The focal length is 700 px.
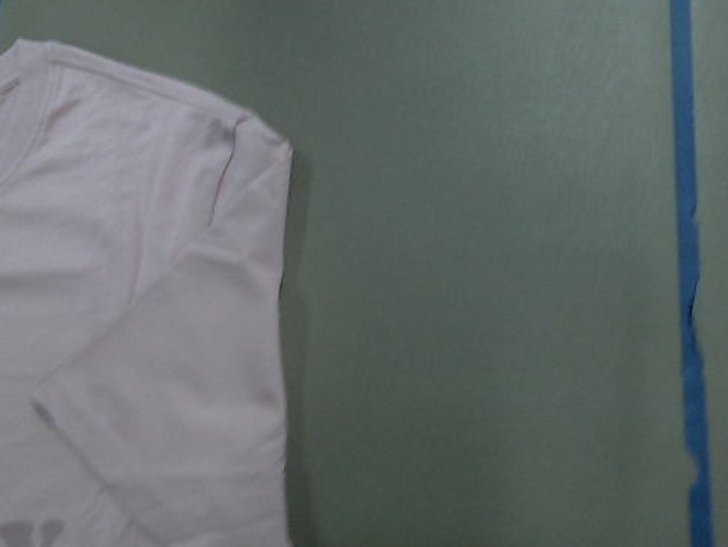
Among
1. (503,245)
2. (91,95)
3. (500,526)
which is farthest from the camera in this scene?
(91,95)

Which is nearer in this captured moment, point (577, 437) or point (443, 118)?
point (577, 437)

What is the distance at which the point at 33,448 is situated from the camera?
0.372 metres

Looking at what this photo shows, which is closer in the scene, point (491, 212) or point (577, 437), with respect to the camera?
point (577, 437)

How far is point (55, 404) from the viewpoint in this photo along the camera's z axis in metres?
0.373

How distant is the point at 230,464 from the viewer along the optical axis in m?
0.349

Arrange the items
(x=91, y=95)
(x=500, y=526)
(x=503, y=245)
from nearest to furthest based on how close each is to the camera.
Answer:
(x=500, y=526) → (x=503, y=245) → (x=91, y=95)

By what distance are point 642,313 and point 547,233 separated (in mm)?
58

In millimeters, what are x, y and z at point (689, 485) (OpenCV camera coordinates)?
(146, 95, 312)

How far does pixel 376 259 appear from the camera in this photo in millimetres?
356

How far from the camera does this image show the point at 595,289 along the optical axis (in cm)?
33.4

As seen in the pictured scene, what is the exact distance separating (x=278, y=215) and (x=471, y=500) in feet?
0.561

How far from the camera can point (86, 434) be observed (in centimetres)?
36.8

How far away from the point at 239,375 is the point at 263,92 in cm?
15.4

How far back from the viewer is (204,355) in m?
0.362

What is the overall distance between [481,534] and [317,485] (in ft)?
0.262

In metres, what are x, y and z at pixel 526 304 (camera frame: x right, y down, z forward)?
(0.079, 0.015, 0.339)

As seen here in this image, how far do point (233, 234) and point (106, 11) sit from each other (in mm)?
164

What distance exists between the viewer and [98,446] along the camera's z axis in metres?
0.365

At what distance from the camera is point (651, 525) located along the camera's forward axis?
12.30 inches

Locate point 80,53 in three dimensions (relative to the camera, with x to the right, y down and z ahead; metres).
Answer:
(-0.164, -0.128, 0.406)

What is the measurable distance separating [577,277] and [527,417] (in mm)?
71

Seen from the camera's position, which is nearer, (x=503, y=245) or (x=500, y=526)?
(x=500, y=526)
